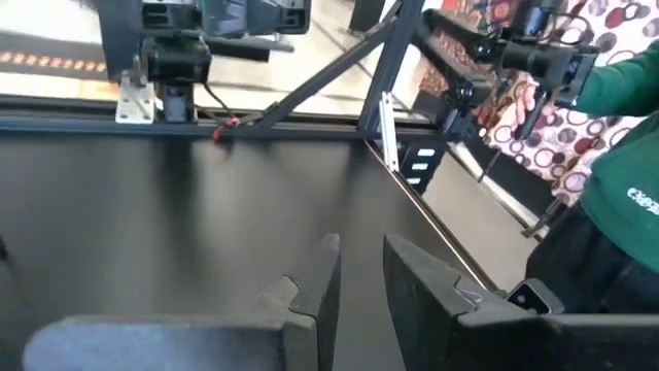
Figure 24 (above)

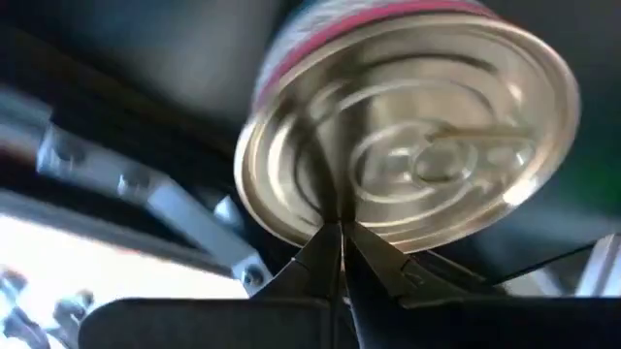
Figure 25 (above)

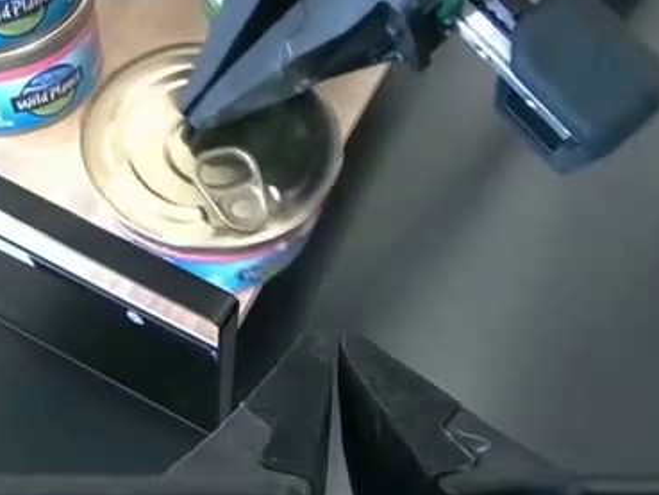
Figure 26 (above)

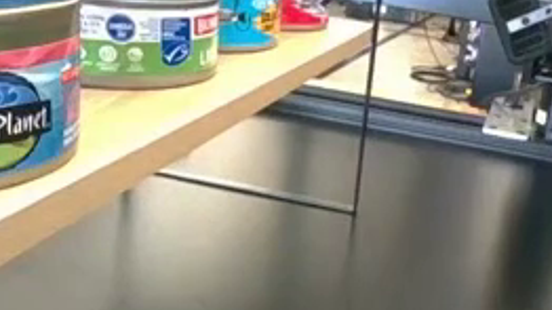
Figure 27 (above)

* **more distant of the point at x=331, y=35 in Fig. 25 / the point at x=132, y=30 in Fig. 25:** The point at x=132, y=30 in Fig. 25.
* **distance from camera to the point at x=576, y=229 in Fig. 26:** 446 mm.
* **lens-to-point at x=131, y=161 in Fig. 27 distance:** 231 mm.
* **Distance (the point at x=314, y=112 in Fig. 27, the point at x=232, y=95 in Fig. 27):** 534 mm.
